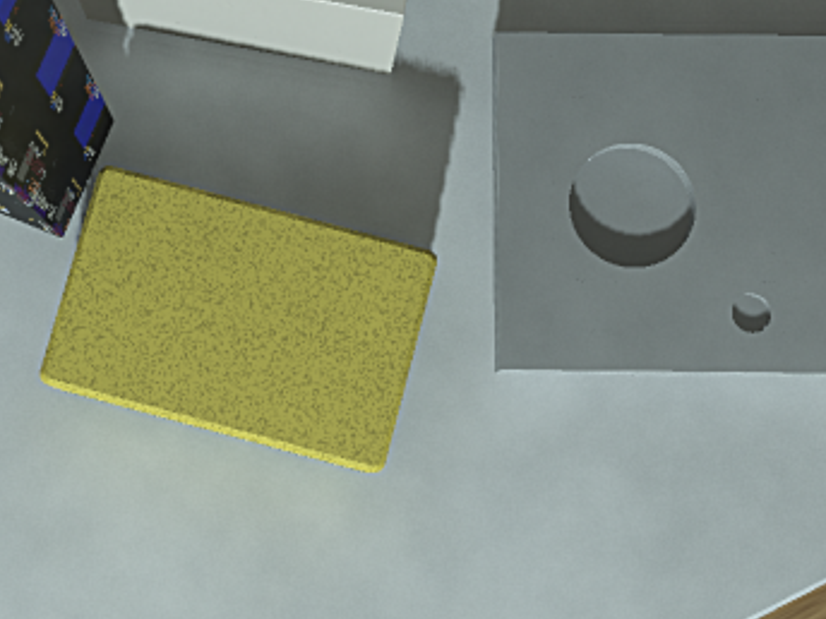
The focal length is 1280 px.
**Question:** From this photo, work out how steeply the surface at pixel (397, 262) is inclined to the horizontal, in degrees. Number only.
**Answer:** 0

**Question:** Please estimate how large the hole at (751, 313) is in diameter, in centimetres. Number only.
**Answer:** 1.3

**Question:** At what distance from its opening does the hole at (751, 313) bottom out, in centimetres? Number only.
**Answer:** 0.3

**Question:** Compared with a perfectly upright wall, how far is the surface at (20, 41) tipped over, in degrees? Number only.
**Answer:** 0

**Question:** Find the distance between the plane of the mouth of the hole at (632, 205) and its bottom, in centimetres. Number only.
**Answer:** 0.6

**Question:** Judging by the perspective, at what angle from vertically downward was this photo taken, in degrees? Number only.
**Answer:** 9

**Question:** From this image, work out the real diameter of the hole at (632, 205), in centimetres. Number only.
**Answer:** 4.3

